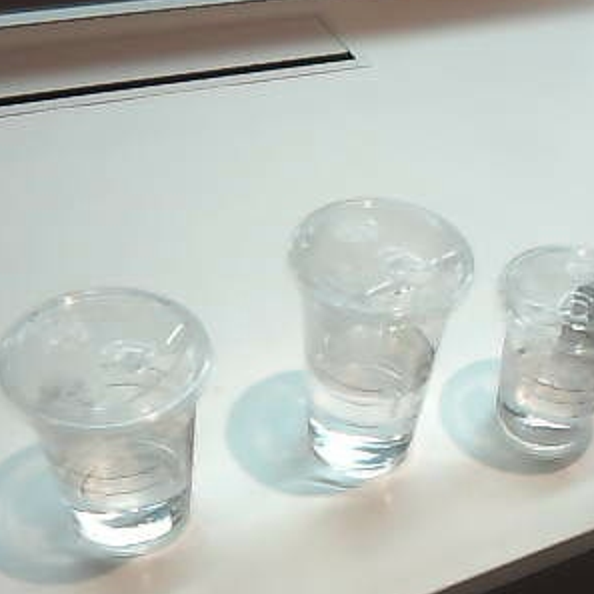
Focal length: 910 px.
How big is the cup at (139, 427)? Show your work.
Physical span ≈ 13.8 cm
Opposite edges: (69, 295), (187, 518)
Apparent span = √((187 - 69)² + (518 - 295)²) = 252 px
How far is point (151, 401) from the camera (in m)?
0.42
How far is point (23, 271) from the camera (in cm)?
64.2
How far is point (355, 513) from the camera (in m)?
0.54
